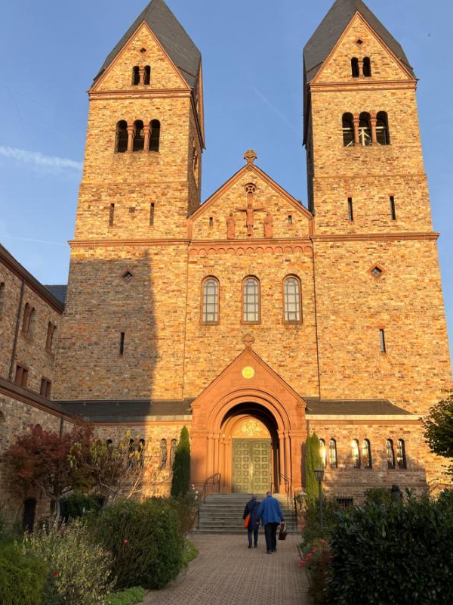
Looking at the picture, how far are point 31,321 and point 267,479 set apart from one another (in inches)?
503

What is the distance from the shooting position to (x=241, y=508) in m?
23.5

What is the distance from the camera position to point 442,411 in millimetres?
21452

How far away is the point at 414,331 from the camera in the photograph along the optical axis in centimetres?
2764

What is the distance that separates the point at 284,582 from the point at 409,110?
26.9 meters

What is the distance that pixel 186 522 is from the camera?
16.9m

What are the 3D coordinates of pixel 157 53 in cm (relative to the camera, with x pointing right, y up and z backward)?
(-412, 1484, -3491)

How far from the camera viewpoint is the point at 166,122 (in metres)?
33.1

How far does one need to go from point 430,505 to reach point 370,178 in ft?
83.5

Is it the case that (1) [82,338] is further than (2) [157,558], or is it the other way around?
(1) [82,338]

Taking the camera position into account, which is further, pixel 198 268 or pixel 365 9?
pixel 365 9

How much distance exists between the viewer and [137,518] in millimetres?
11648

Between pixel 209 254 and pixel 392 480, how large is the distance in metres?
13.8

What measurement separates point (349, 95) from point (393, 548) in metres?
30.2

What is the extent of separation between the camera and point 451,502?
7567mm

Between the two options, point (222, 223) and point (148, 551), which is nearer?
point (148, 551)

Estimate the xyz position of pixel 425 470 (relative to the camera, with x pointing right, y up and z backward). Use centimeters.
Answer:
(826, -696, -2455)

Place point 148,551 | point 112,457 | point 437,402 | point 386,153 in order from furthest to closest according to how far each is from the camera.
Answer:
point 386,153
point 437,402
point 112,457
point 148,551

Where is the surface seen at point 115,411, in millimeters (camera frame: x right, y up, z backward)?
(-4956, -4849, -26883)

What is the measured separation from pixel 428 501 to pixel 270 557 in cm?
993

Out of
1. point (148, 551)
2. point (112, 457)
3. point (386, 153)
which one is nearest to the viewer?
point (148, 551)

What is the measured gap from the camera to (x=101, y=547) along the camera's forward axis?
1103 cm

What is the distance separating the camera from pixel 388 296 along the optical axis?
2833cm
